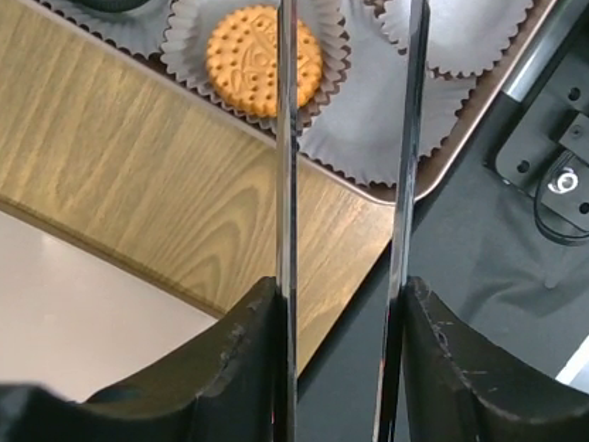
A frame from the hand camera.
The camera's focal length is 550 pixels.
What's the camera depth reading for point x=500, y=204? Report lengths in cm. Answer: 26.8
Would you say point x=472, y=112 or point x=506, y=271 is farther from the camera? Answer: point x=506, y=271
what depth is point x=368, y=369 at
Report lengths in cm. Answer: 29.3
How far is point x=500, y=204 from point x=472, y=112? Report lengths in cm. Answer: 6.9
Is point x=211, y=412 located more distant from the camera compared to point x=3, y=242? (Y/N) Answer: N
